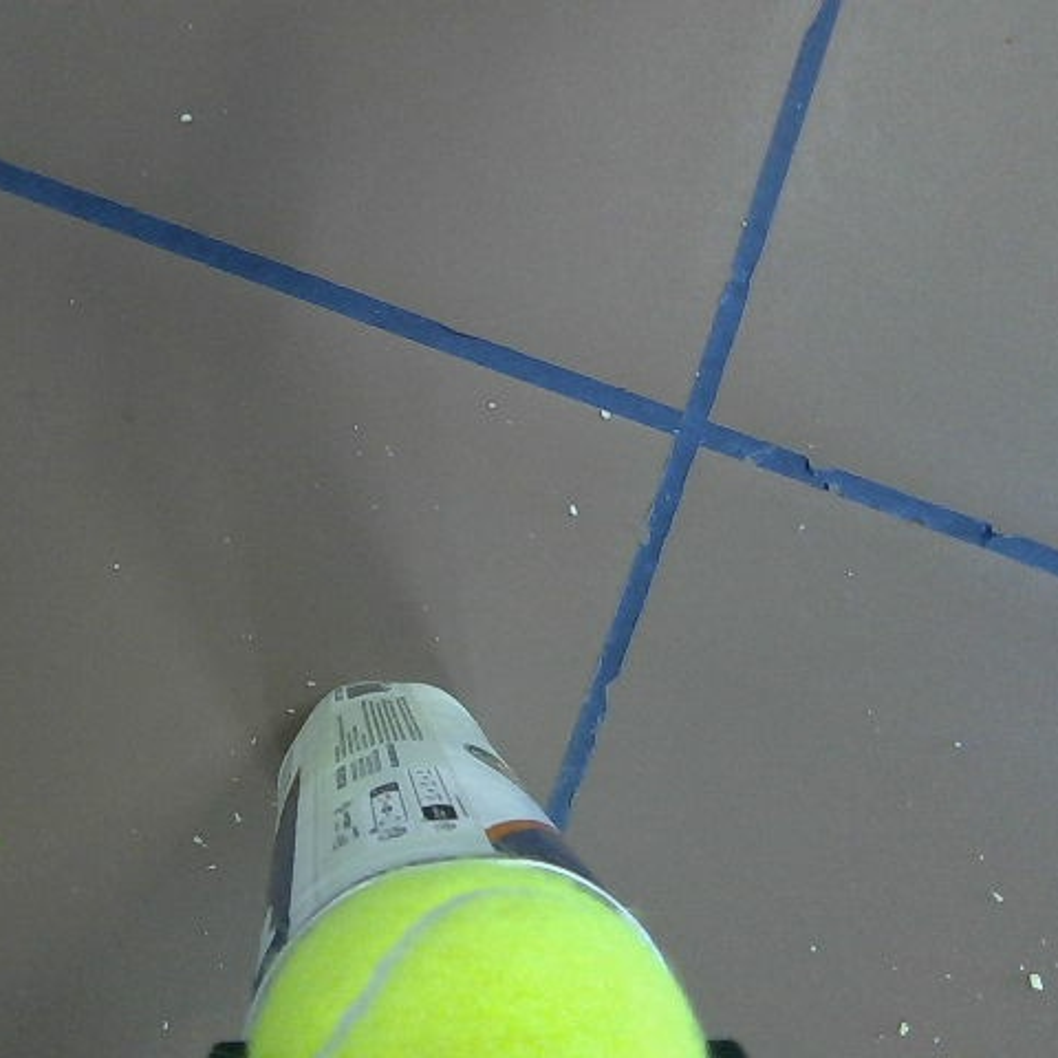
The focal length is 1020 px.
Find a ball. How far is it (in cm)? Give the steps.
Position in the image: (459, 957)
Opposite edges: (281, 958), (662, 958)
Apparent size = 662 - 281 = 381 px
Actual size ~ 6.9 cm
Distance from the camera = focal length * actual size / apparent size = 1020 * 6.9 / 381 = 18.5 cm
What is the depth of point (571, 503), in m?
0.387
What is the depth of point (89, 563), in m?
0.374
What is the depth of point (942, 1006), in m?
0.406
